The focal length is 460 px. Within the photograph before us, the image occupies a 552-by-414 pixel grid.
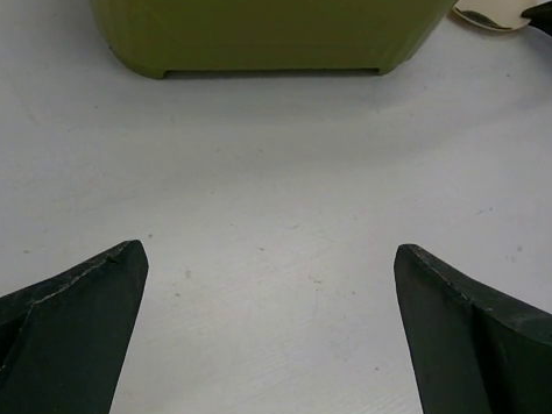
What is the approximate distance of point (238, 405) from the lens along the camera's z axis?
34.8cm

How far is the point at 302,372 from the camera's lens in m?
0.366

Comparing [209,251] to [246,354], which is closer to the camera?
[246,354]

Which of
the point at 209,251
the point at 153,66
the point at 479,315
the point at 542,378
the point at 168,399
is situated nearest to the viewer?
the point at 542,378

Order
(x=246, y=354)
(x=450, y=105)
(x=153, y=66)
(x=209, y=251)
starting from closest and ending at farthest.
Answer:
(x=246, y=354) → (x=209, y=251) → (x=153, y=66) → (x=450, y=105)

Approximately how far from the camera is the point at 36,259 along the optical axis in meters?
0.360

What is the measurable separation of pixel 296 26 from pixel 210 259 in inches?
8.54

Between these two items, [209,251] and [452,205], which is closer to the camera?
[209,251]

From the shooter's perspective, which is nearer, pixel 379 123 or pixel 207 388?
pixel 207 388

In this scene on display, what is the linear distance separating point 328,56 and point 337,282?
223 mm

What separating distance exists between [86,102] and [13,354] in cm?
38.7

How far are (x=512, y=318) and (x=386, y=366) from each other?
0.323m

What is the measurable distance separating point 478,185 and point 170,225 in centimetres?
31.8

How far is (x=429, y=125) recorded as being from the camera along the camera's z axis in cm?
49.9

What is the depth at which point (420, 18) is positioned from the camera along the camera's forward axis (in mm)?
418

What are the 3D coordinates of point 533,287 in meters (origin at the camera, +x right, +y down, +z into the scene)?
(0.253, 0.079, 0.441)

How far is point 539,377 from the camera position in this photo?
0.064 m

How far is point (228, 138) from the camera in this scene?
439 mm

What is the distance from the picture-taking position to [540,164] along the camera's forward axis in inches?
20.00

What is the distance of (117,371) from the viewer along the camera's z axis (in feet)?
0.423

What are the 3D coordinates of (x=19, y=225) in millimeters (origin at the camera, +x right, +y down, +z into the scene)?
(-206, 14, 368)

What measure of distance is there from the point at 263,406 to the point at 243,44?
0.308 metres

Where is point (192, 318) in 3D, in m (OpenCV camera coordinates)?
(-0.066, 0.088, 0.366)
